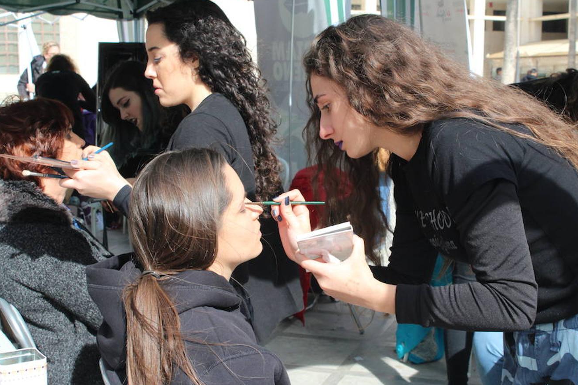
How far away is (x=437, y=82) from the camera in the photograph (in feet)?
4.56

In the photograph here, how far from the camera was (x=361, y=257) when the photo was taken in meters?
1.34

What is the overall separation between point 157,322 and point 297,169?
3522 millimetres

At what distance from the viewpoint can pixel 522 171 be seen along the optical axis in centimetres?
127

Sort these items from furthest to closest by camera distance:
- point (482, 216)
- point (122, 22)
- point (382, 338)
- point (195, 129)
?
point (122, 22), point (382, 338), point (195, 129), point (482, 216)

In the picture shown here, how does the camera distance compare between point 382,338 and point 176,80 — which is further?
point 382,338

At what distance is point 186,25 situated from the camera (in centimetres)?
217

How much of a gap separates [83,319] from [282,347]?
1.88 meters

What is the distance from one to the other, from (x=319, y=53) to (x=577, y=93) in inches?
64.5

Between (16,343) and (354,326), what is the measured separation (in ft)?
7.49

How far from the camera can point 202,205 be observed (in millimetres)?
1395

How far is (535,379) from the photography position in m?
1.43

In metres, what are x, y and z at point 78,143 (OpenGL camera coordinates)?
(-0.78, 0.18, -2.26)

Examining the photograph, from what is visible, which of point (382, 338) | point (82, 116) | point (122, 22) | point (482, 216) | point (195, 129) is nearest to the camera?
point (482, 216)

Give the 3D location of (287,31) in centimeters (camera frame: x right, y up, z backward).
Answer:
(-1, 119, -453)

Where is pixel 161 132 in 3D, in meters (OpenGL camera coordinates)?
(-0.72, 0.34, -3.45)

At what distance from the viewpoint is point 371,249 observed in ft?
6.51

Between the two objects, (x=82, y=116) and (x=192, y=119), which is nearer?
(x=192, y=119)

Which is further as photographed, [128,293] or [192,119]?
[192,119]

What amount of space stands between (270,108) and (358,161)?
83cm

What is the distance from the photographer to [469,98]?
1381 mm

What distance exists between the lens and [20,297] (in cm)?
184

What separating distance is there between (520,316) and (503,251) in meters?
0.15
